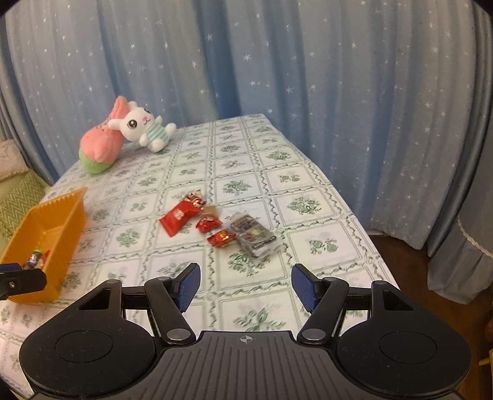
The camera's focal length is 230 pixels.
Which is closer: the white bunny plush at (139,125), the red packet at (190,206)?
red packet
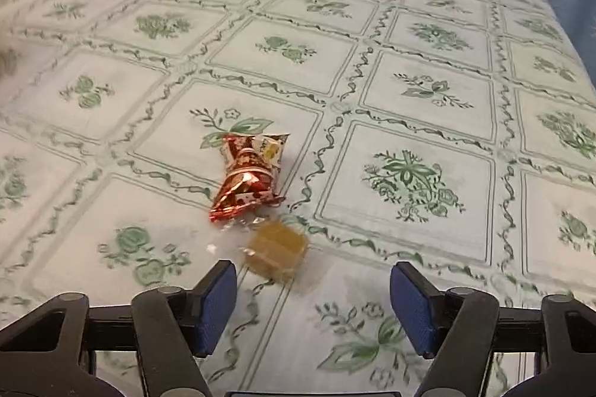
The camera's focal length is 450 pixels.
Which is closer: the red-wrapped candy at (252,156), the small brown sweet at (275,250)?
small brown sweet
